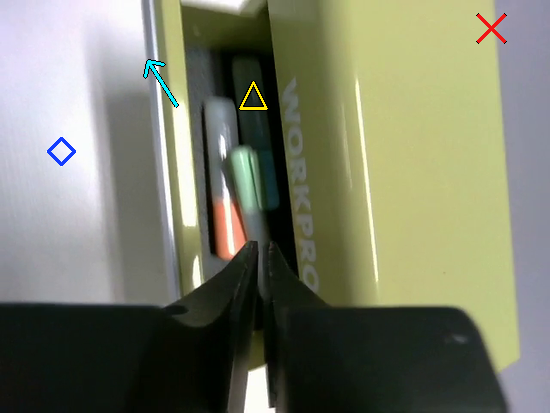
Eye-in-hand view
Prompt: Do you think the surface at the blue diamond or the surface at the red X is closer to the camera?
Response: the surface at the red X

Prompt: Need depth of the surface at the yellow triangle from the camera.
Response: about 25.4 cm

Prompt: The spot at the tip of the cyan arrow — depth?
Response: about 19.0 cm

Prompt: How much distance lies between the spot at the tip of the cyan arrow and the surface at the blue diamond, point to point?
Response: about 14.5 cm

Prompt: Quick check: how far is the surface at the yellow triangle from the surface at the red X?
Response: about 16.5 cm

